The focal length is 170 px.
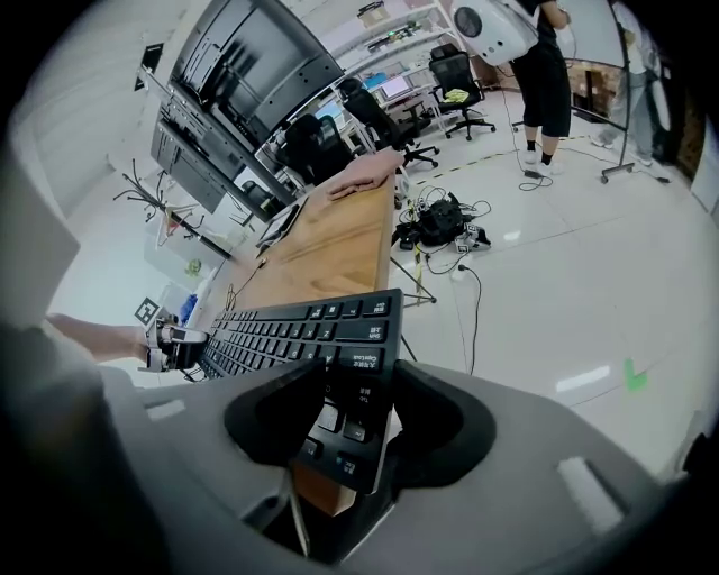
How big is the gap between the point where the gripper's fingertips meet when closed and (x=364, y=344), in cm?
1.9

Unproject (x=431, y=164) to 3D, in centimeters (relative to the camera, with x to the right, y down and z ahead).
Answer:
(77.5, -126.9, 152.0)

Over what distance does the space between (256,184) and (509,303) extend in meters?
3.549

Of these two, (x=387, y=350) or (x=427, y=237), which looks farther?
(x=427, y=237)

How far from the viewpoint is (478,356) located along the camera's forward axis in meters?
0.615

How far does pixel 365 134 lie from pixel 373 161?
2.642 meters

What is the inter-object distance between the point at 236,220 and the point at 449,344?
254.7cm

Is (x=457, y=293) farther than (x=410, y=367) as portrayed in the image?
Yes

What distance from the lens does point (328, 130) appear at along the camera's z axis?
1.160m

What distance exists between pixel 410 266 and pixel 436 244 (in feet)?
0.719

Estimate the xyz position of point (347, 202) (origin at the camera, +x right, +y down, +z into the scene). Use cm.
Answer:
(-2.1, -14.4, 28.8)

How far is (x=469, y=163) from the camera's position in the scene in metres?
1.233

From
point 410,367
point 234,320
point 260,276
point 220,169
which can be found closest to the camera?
point 410,367

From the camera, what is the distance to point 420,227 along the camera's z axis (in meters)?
1.093

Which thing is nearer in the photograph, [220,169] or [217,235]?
[220,169]

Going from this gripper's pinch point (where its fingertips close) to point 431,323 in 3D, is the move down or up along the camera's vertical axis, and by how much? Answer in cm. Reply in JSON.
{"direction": "down", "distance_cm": 15.5}

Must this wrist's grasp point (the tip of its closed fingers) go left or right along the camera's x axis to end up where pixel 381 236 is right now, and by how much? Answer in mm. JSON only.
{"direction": "right", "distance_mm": 32}

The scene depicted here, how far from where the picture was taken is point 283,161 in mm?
1602

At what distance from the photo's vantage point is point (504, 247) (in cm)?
75.2

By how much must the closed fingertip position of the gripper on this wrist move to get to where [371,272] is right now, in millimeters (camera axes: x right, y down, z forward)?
(19, -64, 63)

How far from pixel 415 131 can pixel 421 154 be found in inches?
19.98

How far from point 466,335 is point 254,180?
11.517 ft

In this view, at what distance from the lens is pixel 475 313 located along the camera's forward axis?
70.5cm

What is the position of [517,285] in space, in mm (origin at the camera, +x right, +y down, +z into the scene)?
(755, 14, 639)

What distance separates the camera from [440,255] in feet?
3.159

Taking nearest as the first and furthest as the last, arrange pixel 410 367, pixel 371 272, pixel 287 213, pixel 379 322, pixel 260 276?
pixel 410 367 → pixel 379 322 → pixel 371 272 → pixel 260 276 → pixel 287 213

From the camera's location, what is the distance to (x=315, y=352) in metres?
0.110
